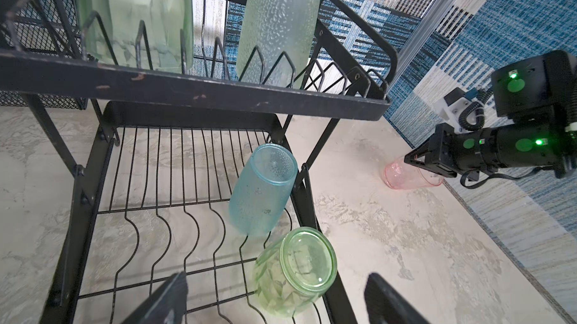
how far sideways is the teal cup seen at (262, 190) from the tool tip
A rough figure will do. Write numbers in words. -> left by one centimetre
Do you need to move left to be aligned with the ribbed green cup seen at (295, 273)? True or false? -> false
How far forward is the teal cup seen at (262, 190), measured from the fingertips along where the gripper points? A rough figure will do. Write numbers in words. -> fourteen centimetres
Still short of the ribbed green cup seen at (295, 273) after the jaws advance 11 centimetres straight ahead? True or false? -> false
